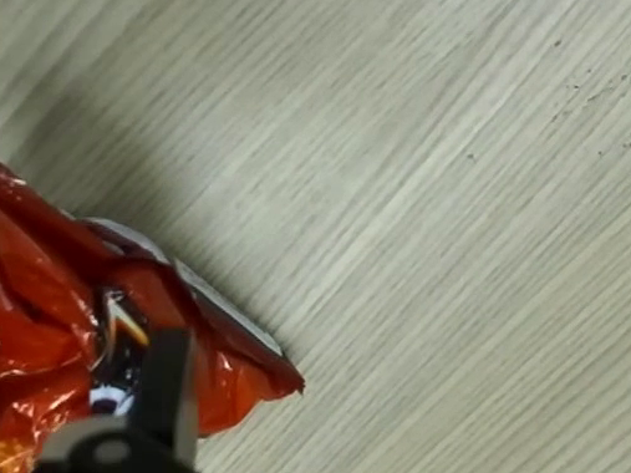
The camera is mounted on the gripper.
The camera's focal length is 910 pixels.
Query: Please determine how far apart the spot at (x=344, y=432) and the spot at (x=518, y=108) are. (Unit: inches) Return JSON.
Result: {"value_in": 4.8}
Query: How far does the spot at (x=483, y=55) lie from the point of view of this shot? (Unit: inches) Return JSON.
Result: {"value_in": 11.2}
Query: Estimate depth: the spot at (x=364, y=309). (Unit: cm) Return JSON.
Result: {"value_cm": 30.1}
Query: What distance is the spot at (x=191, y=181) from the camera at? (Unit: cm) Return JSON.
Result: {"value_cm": 28.1}
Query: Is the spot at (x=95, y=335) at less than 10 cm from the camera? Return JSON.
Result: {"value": false}
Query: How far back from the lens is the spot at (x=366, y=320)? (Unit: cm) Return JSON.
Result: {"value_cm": 30.3}
